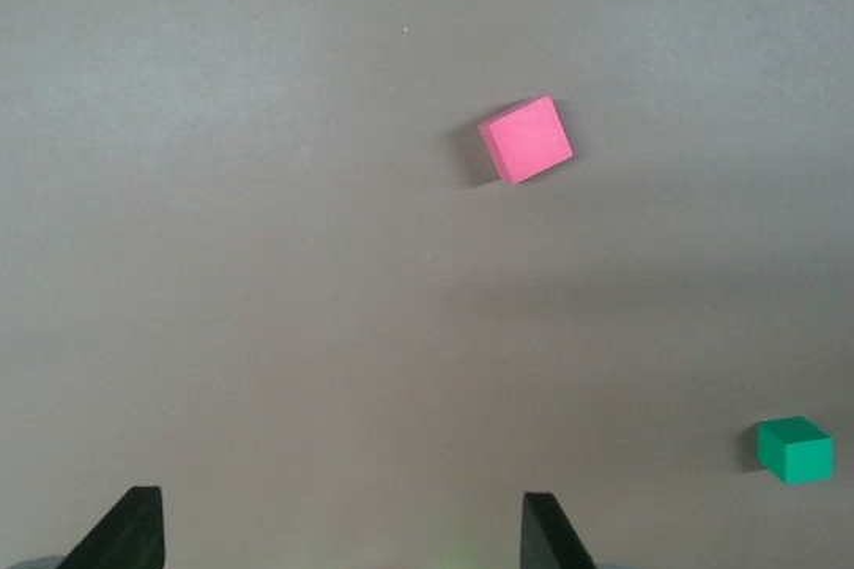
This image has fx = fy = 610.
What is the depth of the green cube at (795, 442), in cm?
66.5
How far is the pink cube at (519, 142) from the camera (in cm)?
53.0
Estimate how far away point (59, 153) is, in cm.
60.7
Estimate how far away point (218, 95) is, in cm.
59.3
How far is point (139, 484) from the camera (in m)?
0.704
